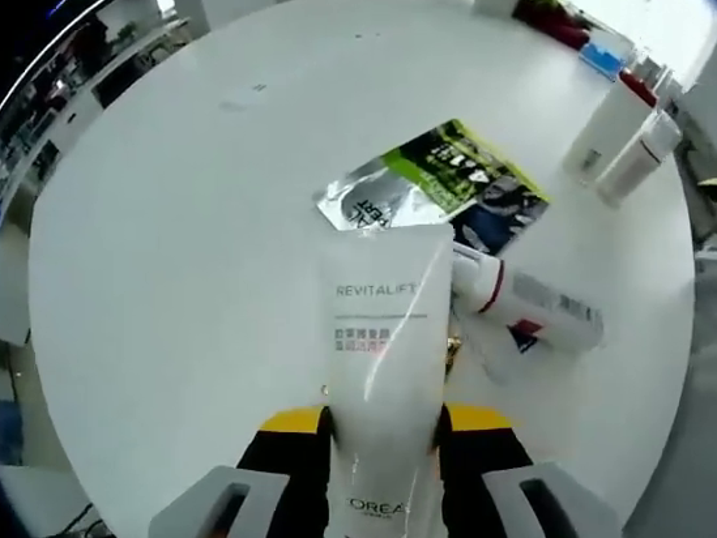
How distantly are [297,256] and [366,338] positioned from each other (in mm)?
103

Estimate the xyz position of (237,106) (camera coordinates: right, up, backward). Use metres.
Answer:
(-0.143, 0.190, -0.259)

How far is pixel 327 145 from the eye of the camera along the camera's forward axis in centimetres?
21.9

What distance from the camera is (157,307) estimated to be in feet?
0.560

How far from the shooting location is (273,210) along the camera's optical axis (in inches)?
7.67

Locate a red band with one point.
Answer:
(496, 287)

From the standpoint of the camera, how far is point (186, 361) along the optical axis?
0.509ft

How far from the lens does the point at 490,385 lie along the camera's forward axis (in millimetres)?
143

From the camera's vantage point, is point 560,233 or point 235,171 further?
point 235,171

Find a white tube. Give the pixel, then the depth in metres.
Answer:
[379, 385], 0.093 metres

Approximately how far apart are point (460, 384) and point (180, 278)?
0.207 meters

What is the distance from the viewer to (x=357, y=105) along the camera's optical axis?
0.242 metres

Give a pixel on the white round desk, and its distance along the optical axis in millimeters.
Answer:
(179, 227), 196 millimeters

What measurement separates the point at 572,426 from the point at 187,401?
266 millimetres

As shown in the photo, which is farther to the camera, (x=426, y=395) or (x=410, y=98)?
(x=410, y=98)

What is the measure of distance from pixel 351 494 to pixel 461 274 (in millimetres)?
128

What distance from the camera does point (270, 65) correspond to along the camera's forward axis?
0.299 meters

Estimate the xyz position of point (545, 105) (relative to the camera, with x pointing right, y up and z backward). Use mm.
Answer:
(241, 226, -257)

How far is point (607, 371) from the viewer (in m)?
0.135

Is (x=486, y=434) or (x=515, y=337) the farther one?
(x=515, y=337)
